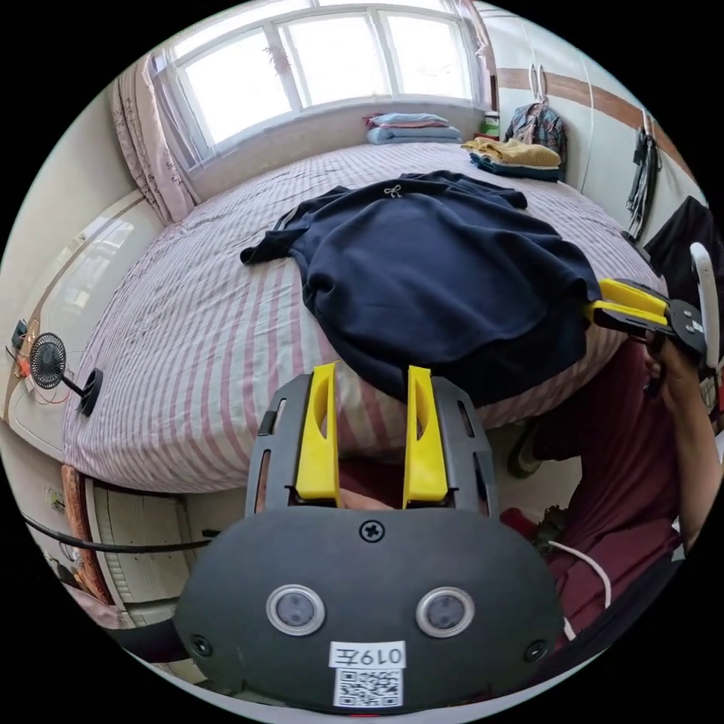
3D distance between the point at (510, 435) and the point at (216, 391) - 80.8 cm
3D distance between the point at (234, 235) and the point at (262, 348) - 48.6 cm
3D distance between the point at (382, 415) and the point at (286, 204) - 67.1 cm
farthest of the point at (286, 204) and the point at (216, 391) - the point at (286, 204)
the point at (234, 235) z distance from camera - 46.3 cm
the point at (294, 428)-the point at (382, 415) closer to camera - the point at (294, 428)
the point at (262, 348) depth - 23.5 cm
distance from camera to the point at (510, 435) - 61.0 cm
